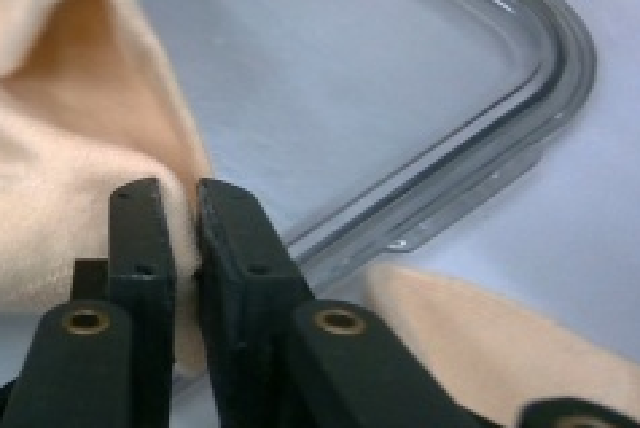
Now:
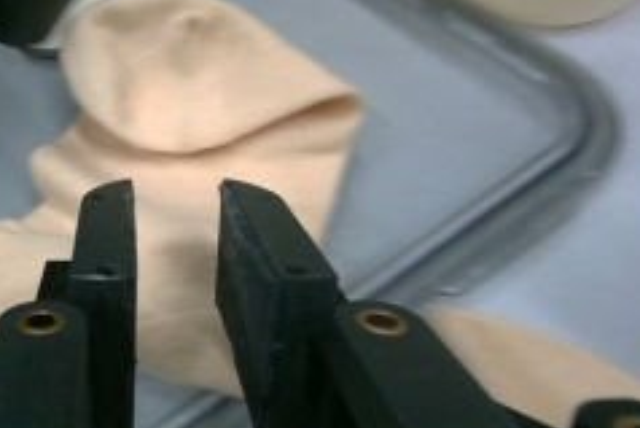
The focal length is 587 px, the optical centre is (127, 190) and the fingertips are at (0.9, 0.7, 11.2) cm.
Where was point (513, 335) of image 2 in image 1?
[460, 295]
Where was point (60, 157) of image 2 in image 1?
out of view
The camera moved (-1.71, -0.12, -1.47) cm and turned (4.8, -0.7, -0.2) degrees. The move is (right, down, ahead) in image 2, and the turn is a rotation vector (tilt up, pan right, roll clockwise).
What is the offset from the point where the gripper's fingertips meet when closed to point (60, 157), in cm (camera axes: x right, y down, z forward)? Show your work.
Same point in image 1: out of view, so can't triangulate
Depth by eye ≈ 17.5 cm
Right of the camera = (x - centre x) × depth / focal length = (60 - 127) × 17.5 / 587 = -2.0 cm
Down from the camera = (y - centre y) × depth / focal length = (157 - 190) × 17.5 / 587 = -1.0 cm
Offset = (right, down, depth) - fingertips = (-2.0, -1.0, 17.5) - (0.9, 0.7, 11.2) = (-2.9, -1.7, 6.3) cm
Between the fingers? no
